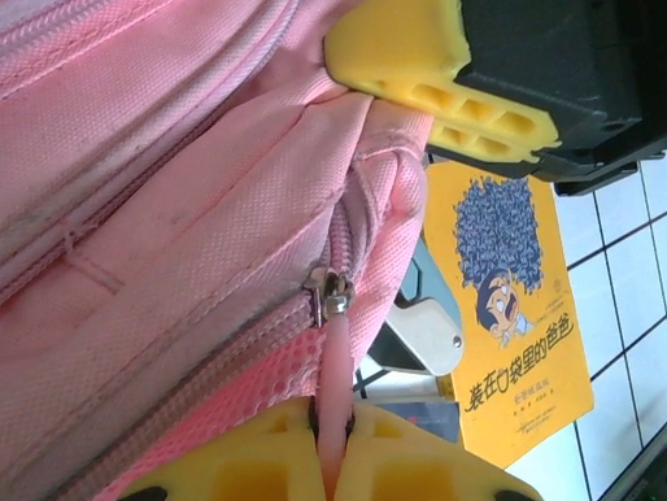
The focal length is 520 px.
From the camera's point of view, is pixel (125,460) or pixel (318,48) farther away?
Pixel (318,48).

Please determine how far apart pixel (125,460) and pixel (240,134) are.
7.9 cm.

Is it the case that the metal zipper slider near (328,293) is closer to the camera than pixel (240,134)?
Yes.

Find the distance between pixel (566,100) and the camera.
12.1 cm.

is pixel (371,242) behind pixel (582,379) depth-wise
No.

